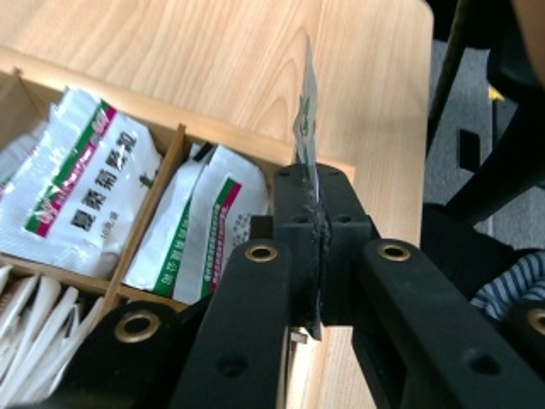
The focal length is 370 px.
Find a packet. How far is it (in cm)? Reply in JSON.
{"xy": [58, 225], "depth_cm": 13.5}
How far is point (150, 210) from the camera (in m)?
0.15
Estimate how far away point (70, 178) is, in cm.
14.0
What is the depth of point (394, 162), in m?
0.28
